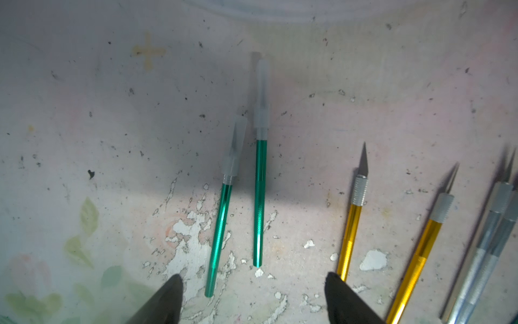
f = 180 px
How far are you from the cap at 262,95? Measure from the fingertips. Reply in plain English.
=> That's about 4.2 inches.
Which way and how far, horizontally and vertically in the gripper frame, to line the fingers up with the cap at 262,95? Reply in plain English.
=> Move the gripper 0.2 inches right and 3.0 inches up.
